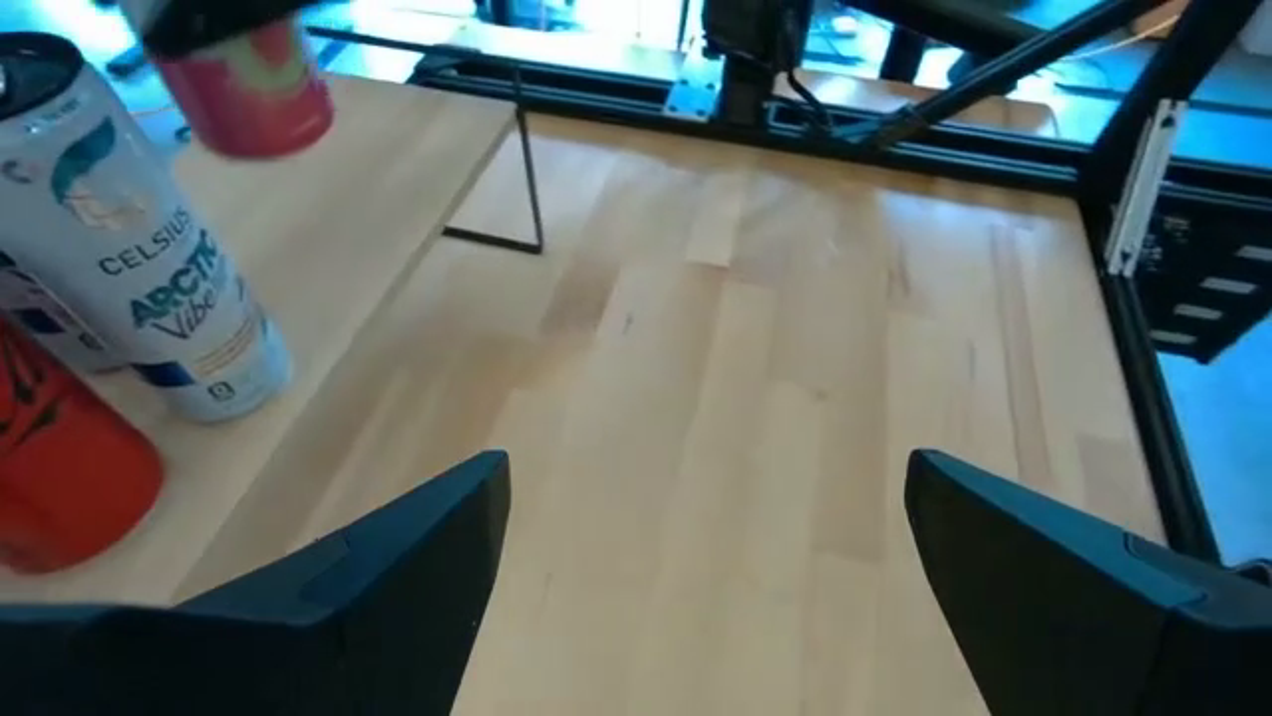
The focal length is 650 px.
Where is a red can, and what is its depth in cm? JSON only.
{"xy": [249, 88], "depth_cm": 26.4}
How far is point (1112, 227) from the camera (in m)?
0.603
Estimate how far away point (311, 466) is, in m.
0.454
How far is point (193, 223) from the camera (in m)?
0.248
